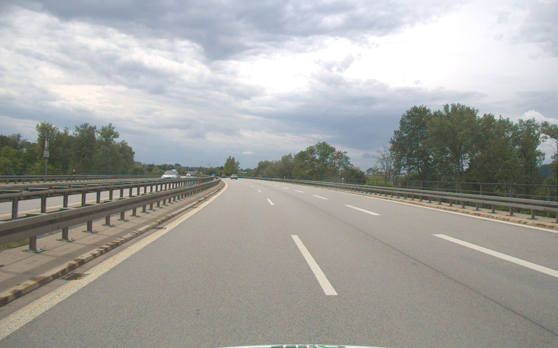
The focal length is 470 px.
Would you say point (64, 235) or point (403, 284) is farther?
point (64, 235)

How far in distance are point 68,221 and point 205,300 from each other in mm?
3920

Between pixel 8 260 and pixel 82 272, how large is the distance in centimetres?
105

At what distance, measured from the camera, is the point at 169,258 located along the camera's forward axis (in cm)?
839

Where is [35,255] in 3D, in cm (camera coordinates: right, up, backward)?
(-402, -131, -760)

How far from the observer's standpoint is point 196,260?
824 cm

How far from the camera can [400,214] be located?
18.3m

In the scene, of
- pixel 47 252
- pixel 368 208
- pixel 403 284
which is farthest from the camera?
pixel 368 208

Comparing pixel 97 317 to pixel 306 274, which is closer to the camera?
pixel 97 317

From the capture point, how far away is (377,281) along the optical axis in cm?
685

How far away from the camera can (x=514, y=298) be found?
594 cm

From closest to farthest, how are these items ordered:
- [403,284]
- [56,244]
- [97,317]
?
1. [97,317]
2. [403,284]
3. [56,244]

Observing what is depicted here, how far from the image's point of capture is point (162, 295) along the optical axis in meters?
5.91

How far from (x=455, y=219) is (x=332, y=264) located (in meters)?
9.82

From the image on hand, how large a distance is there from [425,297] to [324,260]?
269cm

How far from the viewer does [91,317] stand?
4.97m

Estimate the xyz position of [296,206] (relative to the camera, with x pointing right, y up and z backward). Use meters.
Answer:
(0.63, -1.62, -22.48)

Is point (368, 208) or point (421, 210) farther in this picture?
point (368, 208)

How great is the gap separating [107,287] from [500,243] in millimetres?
8541

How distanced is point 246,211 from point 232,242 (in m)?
8.52

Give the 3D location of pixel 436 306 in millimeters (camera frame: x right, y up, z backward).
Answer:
(1795, -1510, -5492)

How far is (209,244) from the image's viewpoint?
1008 centimetres

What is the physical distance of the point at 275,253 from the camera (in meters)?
9.14
